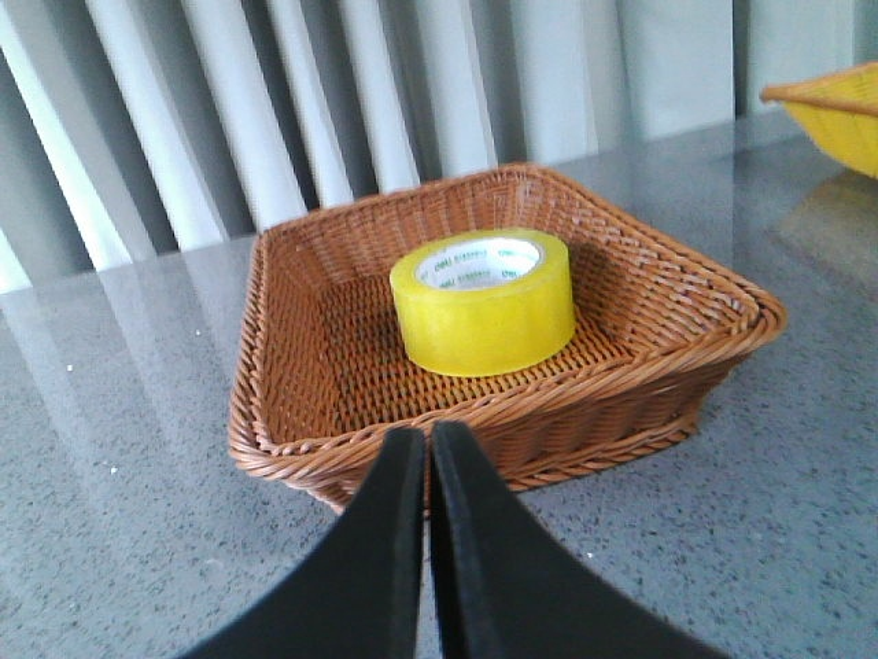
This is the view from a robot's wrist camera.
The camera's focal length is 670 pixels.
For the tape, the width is 4.0 in.
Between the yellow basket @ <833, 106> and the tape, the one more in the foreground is the tape.
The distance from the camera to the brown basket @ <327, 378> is 15.9 in.
